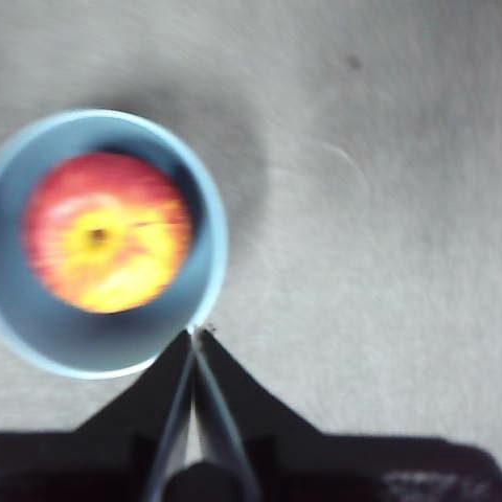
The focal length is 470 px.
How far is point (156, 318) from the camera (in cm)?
24.3
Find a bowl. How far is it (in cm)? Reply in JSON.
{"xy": [68, 340], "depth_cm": 23.6}
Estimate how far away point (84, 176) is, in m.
0.210
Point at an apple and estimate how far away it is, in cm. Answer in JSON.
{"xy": [106, 232], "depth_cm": 20.7}
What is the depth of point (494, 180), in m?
0.234
